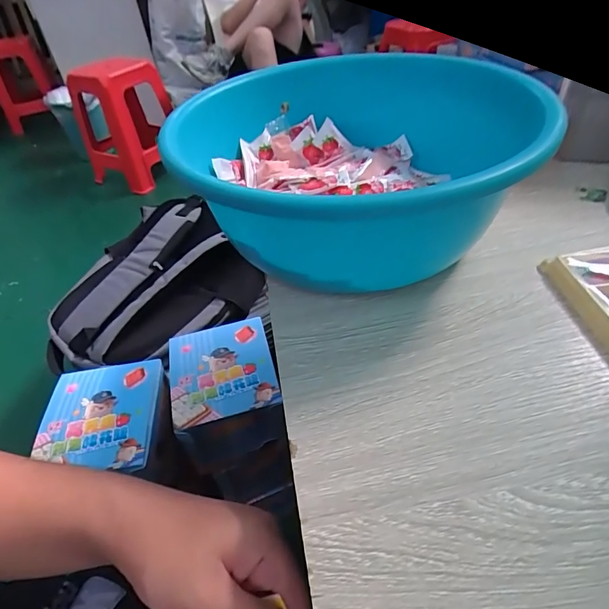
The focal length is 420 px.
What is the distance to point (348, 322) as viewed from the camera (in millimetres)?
304

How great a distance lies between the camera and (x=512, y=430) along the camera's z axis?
23.1 cm

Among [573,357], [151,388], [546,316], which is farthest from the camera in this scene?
[151,388]

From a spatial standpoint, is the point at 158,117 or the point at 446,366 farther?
the point at 158,117

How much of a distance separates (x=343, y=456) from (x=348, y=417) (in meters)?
0.024

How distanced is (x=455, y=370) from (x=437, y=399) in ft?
0.084

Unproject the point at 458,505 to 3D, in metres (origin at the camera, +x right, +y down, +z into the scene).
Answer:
(0.075, 0.097, 0.206)

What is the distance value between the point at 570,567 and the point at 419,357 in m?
0.128

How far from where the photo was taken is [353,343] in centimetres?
29.0

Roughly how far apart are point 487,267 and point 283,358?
17.6 centimetres

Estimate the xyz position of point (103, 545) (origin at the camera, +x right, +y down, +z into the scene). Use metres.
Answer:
(-0.117, 0.141, 0.247)

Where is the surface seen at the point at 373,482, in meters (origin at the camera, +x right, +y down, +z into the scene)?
(0.036, 0.091, 0.218)

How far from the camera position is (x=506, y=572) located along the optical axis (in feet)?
0.600

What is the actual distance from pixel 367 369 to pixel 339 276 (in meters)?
0.065

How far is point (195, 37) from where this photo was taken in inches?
68.31

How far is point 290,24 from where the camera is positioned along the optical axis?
1414 millimetres

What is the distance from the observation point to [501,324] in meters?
0.288

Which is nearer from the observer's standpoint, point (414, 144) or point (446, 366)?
point (446, 366)

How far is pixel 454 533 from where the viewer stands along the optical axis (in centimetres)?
19.7

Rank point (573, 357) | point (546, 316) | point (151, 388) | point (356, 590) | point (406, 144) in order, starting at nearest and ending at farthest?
point (356, 590) < point (573, 357) < point (546, 316) < point (406, 144) < point (151, 388)

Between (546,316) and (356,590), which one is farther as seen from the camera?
(546,316)

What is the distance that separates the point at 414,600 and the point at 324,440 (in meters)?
0.084

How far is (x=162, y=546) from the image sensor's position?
0.768ft
